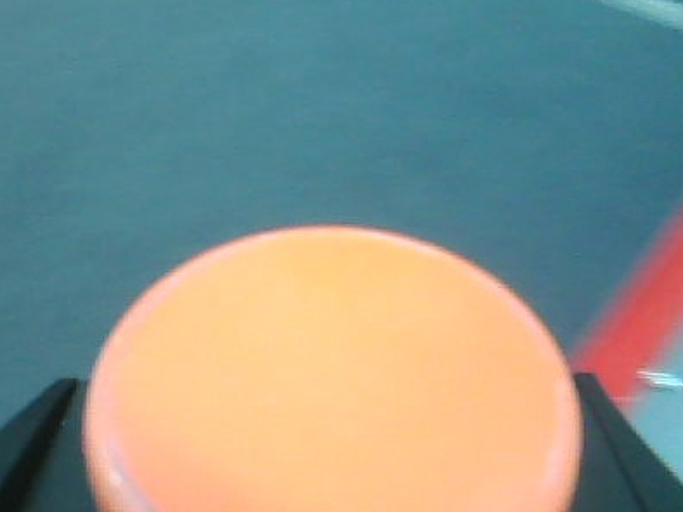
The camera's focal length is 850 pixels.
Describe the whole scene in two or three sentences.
A smooth orange object with a rounded outline is very close to the camera, with a dark gripper part visible on each side of it. Behind it is a plain, dark blue-green surface. A red strip runs diagonally at the right edge, with a lighter bluish area beside it, and a pale streak shows in the top right corner.
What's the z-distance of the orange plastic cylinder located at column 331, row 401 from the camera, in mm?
83
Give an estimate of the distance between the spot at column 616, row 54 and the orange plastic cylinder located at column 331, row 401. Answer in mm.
554
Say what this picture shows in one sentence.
A round, orange object fills the lower part of a blurry close-up, with dark gripper parts on either side and a dark blue-green surface behind it.
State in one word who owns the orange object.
Unknown
